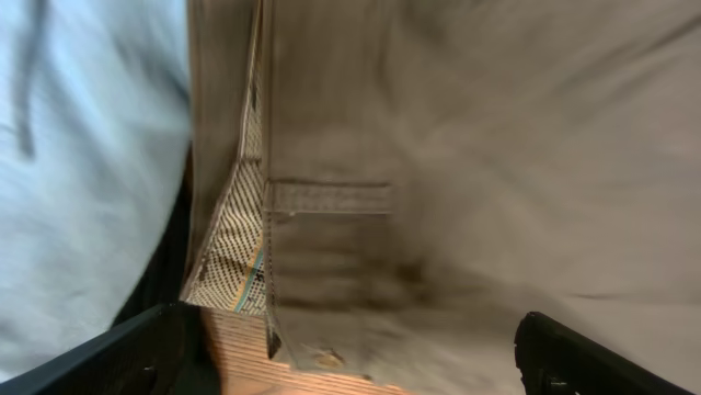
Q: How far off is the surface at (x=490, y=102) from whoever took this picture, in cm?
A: About 15.8cm.
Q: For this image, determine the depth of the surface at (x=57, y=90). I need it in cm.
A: About 12.6cm.
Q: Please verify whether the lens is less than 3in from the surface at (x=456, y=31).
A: No.
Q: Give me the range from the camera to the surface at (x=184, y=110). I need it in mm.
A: About 142mm.
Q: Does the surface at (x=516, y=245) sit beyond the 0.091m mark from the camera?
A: Yes.
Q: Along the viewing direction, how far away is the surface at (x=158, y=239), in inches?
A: About 5.9in.
